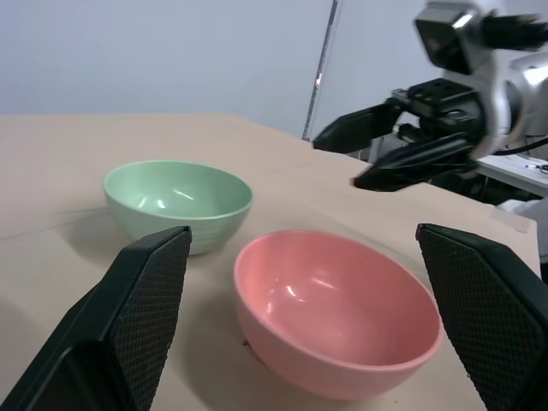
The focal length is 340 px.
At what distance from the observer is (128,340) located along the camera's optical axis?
60 mm

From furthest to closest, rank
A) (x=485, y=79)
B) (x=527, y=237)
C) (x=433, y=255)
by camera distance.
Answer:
(x=527, y=237) → (x=485, y=79) → (x=433, y=255)

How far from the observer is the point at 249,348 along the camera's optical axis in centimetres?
22.2

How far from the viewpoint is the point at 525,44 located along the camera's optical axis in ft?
0.620

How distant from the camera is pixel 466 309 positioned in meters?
0.077

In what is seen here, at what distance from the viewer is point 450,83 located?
239 millimetres

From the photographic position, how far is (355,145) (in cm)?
26.0

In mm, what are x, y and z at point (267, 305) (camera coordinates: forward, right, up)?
(254, -5, -74)

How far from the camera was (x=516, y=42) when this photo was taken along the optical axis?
0.626 feet

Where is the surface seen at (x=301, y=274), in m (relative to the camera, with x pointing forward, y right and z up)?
(0.283, 0.023, -0.057)

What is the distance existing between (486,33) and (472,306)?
0.649 ft

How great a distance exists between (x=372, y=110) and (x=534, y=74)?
0.375 feet

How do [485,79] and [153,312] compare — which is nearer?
[153,312]

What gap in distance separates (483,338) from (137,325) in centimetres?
7.1

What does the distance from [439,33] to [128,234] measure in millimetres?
275

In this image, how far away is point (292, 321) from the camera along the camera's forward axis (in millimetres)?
247

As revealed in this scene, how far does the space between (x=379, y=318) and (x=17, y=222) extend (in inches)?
12.93

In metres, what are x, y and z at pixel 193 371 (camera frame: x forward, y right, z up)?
(0.201, -0.048, -0.099)

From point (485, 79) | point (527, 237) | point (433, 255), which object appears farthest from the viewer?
point (527, 237)

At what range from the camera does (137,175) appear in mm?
340

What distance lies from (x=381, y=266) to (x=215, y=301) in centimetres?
13.0

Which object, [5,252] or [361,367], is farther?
[5,252]

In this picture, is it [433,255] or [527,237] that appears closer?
[433,255]
